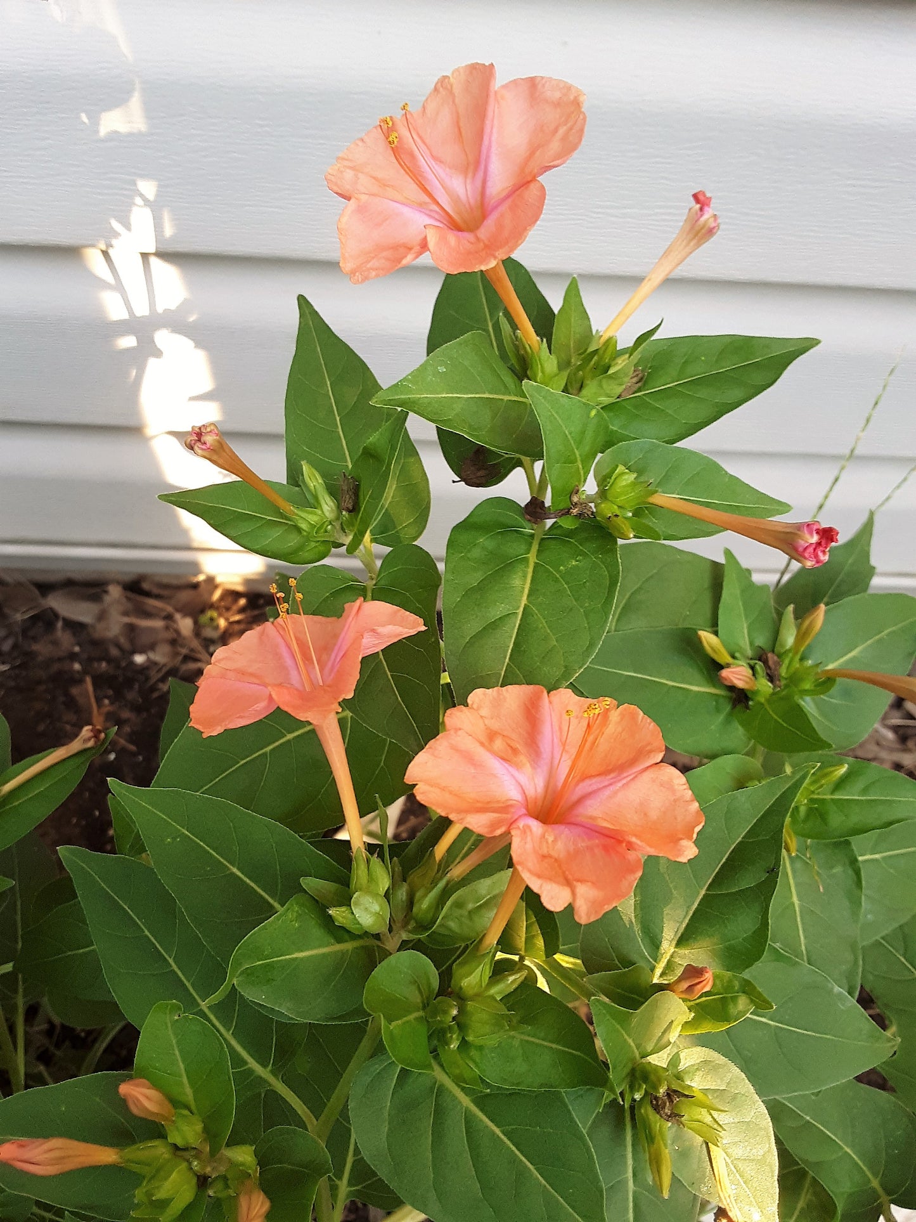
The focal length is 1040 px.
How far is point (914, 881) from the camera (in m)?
0.182
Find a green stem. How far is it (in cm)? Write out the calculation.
Position in the image: (347, 1080)
Edge pixels: (317, 1138), (379, 1018)
Apparent span = √((379 - 317)² + (1138 - 1018)²) = 135 px
Actual span ≈ 1.9 cm
Depth = focal length · actual span / apparent span = 1040 · 1.9 / 135 = 14.6 cm
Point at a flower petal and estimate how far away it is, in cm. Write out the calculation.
Position in the image: (574, 867)
Edge pixels: (512, 842), (632, 890)
Apparent span = √((632 - 512)² + (890 - 842)²) = 129 px
Actual span ≈ 1.4 cm
Depth = focal length · actual span / apparent span = 1040 · 1.4 / 129 = 11.3 cm
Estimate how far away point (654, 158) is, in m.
0.187
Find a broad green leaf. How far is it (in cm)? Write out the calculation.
Position in the image: (164, 958)
Edge pixels: (66, 848), (286, 1095)
Apparent span = √((286 - 66)² + (1095 - 848)²) = 331 px
Actual span ≈ 4.8 cm
Depth = focal length · actual span / apparent span = 1040 · 4.8 / 331 = 15.1 cm
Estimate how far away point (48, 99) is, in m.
0.181
